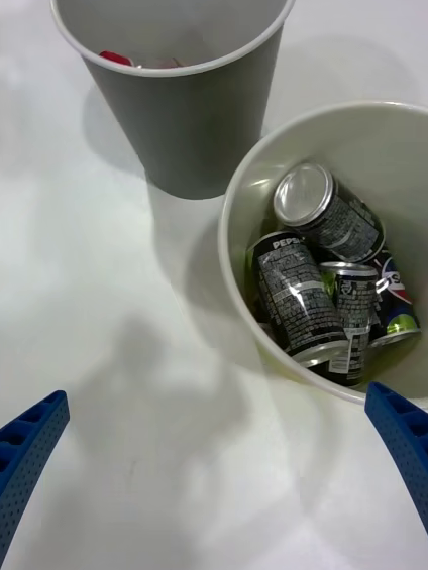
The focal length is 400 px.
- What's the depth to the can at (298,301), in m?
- about 0.303 metres
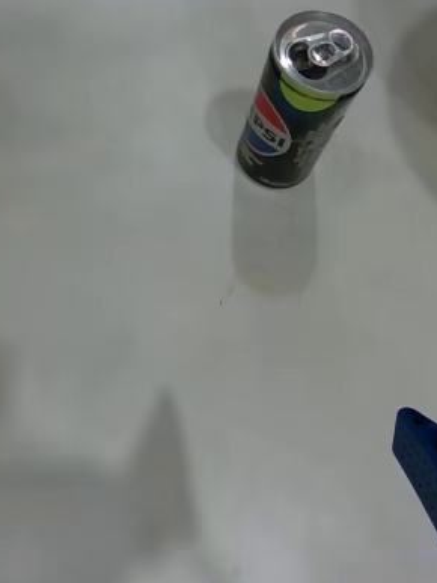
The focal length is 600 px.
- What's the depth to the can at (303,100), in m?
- about 0.295 metres
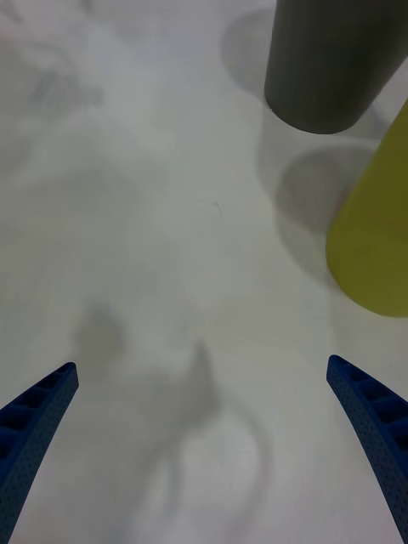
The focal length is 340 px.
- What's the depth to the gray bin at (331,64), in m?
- about 0.377 metres
